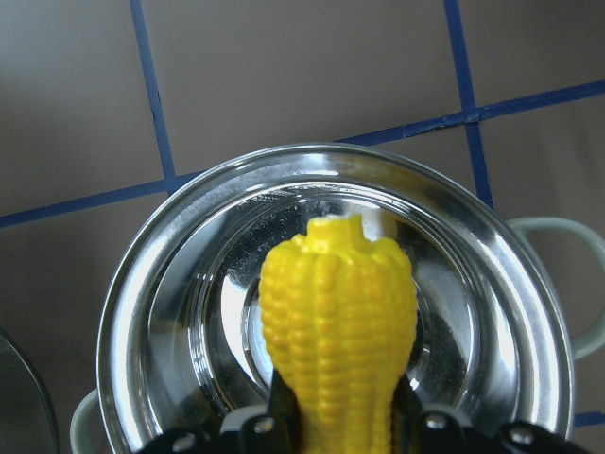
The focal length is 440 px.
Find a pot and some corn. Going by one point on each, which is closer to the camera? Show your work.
Pot: pixel (494, 350), depth ≈ 23.3 cm
Corn: pixel (337, 290), depth ≈ 12.6 cm
Comparison: 12.6 < 23.3
Closer to the camera: corn
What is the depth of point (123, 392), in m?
0.238
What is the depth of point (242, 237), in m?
0.280
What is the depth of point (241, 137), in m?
0.354
